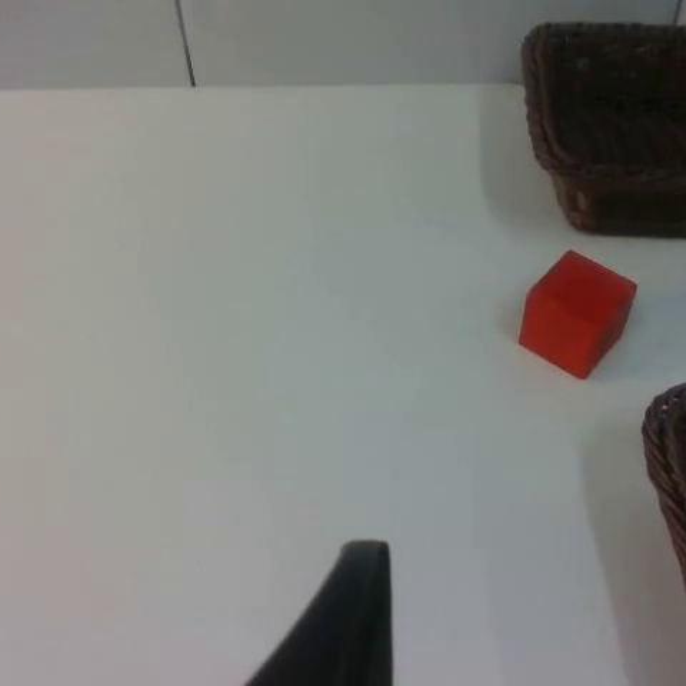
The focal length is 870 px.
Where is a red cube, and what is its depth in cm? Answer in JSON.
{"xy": [579, 313], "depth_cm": 51.1}
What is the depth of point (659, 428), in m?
0.44
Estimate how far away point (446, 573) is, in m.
0.46
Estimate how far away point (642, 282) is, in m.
0.60
